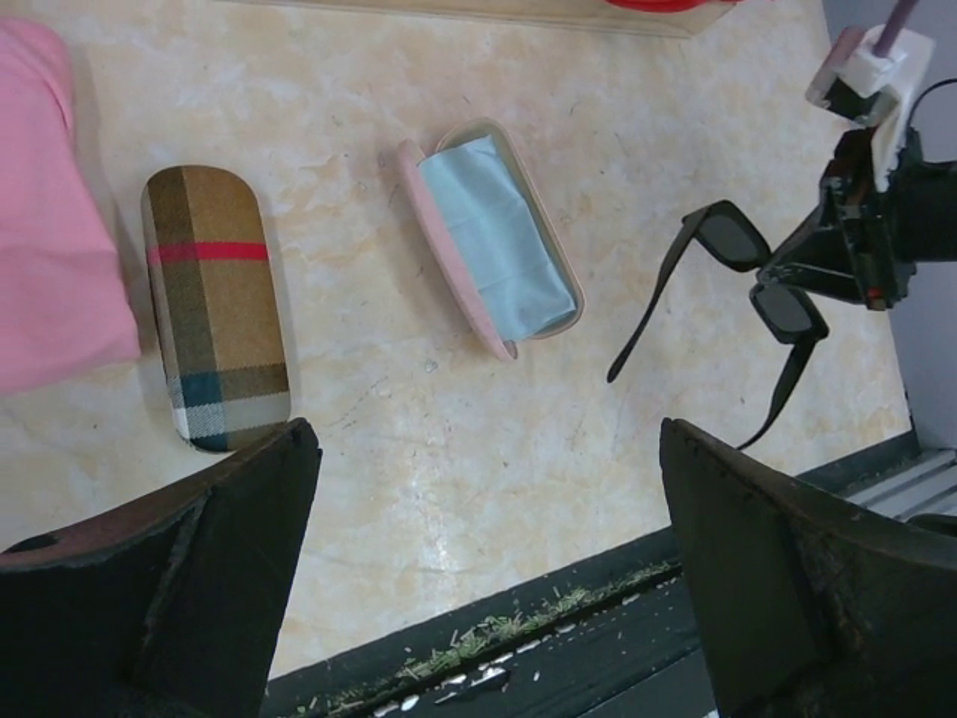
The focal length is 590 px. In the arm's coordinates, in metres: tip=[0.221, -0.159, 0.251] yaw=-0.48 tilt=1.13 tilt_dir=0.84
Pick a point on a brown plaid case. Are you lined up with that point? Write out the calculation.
Brown plaid case: pixel (207, 258)
Going straight down, the gripper lands at: (314, 459)
Gap right in the image ~ -0.071 m
Gap up in the image ~ 0.102 m
Image right, in the arm's axes = (cos(yaw), sin(yaw)) = (cos(-0.48), sin(-0.48)) = (0.887, -0.462)
Image up, in the arm's axes = (-sin(yaw), cos(yaw)) = (0.462, 0.887)
Move = gap right * image right + gap up * image up = -0.071 * (0.887, -0.462) + 0.102 * (0.462, 0.887) = (-0.016, 0.123) m
New position = tip + move = (0.221, -0.159) + (-0.016, 0.123) = (0.205, -0.036) m
Length of the move = sqrt((-0.016)**2 + 0.123**2) = 0.124 m
Lined up (within 0.02 m)? 0.124 >= 0.02, so no
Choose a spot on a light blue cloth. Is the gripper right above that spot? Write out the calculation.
Light blue cloth: pixel (483, 208)
Going straight down, the gripper lands at: (314, 459)
Gap right in the image ~ 0.101 m
Gap up in the image ~ 0.176 m
Image right, in the arm's axes = (cos(yaw), sin(yaw)) = (cos(-0.48), sin(-0.48)) = (0.887, -0.462)
Image up, in the arm's axes = (-sin(yaw), cos(yaw)) = (0.462, 0.887)
Move = gap right * image right + gap up * image up = 0.101 * (0.887, -0.462) + 0.176 * (0.462, 0.887) = (0.171, 0.109) m
New position = tip + move = (0.221, -0.159) + (0.171, 0.109) = (0.392, -0.050) m
Length of the move = sqrt(0.171**2 + 0.109**2) = 0.203 m
Lined up (within 0.02 m)? 0.203 >= 0.02, so no
